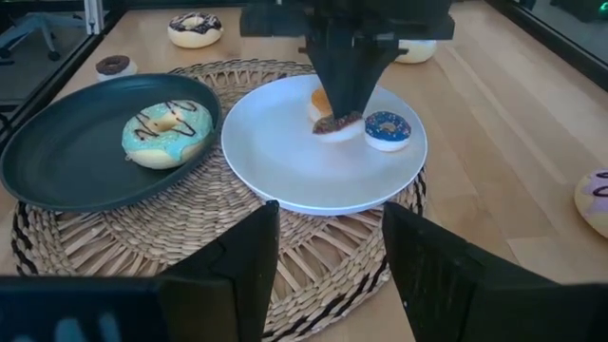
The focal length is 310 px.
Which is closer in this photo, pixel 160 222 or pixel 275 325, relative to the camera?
pixel 275 325

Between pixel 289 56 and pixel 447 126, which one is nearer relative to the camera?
pixel 447 126

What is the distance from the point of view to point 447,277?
0.068 metres

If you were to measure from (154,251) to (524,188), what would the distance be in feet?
1.081

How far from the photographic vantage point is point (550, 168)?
1.008 ft

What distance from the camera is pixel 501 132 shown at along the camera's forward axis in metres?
0.346

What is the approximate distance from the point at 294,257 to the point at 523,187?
0.744 ft

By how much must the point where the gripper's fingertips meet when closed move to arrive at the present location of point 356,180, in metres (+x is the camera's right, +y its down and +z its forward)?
(0.036, -0.010, 0.167)

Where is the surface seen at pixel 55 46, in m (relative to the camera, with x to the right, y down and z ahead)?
(-1.501, -0.745, 1.841)

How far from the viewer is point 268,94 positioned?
345 millimetres

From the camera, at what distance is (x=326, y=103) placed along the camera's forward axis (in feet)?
1.064

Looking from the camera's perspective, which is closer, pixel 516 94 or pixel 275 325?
pixel 275 325

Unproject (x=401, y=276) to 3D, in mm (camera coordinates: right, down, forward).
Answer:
(29, 32, 91)

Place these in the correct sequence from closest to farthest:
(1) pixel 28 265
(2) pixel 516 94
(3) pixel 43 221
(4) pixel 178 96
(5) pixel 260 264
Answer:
1. (5) pixel 260 264
2. (1) pixel 28 265
3. (3) pixel 43 221
4. (4) pixel 178 96
5. (2) pixel 516 94

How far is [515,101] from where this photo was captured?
391 millimetres

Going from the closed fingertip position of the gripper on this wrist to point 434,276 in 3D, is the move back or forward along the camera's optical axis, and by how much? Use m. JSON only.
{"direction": "back", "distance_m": 0.036}

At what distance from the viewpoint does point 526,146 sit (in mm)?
330

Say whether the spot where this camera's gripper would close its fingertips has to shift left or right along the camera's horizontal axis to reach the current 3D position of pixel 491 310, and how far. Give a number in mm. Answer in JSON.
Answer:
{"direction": "right", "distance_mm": 23}

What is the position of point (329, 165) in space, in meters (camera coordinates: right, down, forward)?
(0.023, -0.004, 0.294)

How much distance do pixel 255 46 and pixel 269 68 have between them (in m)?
0.084

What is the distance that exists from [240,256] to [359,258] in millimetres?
181

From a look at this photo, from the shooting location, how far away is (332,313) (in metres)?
0.205

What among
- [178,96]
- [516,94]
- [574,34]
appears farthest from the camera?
[574,34]

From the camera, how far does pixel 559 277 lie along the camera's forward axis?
0.745 feet

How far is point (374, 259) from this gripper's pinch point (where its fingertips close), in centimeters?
14.0

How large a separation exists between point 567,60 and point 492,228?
1.248ft
